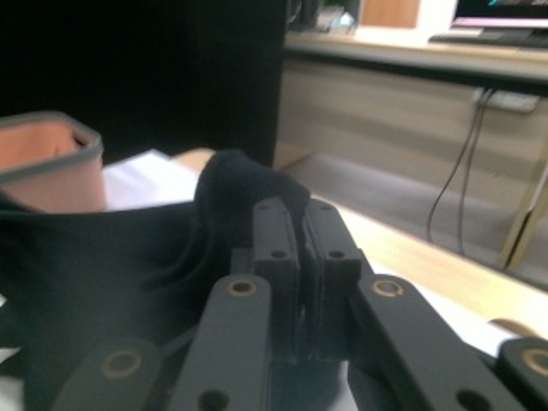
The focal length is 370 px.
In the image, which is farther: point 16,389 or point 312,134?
point 312,134

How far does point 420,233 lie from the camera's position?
1607mm

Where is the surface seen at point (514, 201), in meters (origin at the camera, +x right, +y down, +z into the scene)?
(0.824, -0.015, 1.305)

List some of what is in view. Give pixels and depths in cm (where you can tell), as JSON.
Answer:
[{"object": "cloth", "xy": [108, 264]}, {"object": "bin", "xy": [24, 139], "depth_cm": 50.7}]

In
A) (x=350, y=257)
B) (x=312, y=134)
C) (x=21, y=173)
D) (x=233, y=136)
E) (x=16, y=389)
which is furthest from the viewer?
(x=312, y=134)

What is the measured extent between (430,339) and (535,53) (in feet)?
4.662

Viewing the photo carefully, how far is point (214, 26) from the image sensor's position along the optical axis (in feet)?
4.294

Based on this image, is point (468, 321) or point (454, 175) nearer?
point (468, 321)

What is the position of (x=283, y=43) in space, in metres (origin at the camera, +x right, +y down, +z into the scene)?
(0.030, -0.531, 1.219)

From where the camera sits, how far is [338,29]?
156.5 centimetres

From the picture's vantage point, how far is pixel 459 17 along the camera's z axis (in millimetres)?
1491

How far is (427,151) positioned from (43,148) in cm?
126.7

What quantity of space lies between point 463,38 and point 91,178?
145.1 centimetres

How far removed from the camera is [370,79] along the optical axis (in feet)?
4.679

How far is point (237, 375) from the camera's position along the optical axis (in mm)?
49

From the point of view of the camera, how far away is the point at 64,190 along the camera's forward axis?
401mm

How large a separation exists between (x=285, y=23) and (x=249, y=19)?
0.130m

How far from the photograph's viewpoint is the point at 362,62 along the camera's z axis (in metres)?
1.035
